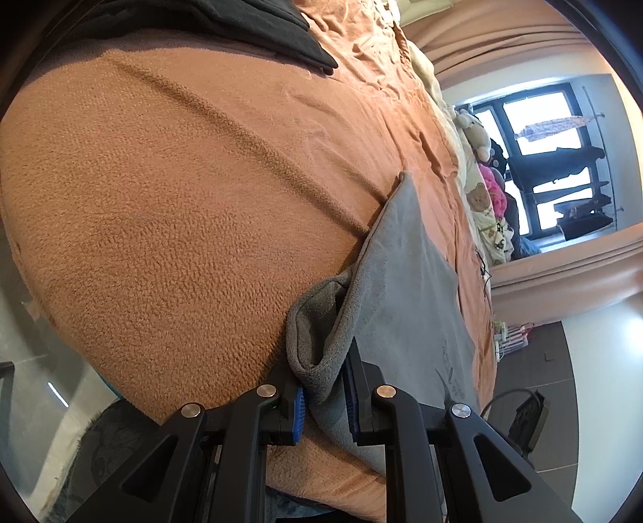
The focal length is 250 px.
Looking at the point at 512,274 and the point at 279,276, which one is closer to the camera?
the point at 279,276

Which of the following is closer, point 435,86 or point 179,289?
point 179,289

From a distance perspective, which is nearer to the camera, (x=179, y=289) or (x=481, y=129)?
(x=179, y=289)

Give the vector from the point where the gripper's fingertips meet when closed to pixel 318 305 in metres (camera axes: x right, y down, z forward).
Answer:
(-0.003, -0.020, 0.001)

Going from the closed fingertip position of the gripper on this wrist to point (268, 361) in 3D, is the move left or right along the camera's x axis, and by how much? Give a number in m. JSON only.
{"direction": "left", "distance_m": 0.025}

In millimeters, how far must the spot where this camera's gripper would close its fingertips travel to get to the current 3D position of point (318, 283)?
32

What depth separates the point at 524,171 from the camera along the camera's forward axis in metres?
1.400

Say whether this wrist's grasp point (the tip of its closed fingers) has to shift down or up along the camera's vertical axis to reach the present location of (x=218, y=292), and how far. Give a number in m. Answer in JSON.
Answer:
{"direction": "up", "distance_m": 0.029}

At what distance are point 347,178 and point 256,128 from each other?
10.2 cm

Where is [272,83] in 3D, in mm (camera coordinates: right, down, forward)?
(-42, -159, 154)

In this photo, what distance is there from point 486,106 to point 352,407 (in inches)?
107.35

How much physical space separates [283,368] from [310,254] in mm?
71

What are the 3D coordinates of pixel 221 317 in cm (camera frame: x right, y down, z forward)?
(-4.2, 1.7, 9.5)

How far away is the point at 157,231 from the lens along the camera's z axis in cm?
7.9

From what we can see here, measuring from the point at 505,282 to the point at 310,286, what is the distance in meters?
1.915

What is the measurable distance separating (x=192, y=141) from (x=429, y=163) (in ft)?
2.049

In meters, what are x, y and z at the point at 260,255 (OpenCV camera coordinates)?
(-0.031, -0.011, 0.118)

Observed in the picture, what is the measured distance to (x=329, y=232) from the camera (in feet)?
0.547

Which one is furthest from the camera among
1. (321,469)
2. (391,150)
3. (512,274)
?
(512,274)

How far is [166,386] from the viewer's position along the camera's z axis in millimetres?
71

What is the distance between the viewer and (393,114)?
0.463 m

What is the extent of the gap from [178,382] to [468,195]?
1847 mm

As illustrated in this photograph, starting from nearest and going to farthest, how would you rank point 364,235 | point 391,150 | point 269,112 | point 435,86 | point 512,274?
point 269,112, point 364,235, point 391,150, point 435,86, point 512,274

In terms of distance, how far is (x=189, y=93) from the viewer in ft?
0.299

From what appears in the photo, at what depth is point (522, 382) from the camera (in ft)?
4.323

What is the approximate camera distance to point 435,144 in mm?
732

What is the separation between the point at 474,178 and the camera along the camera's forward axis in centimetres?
137.2
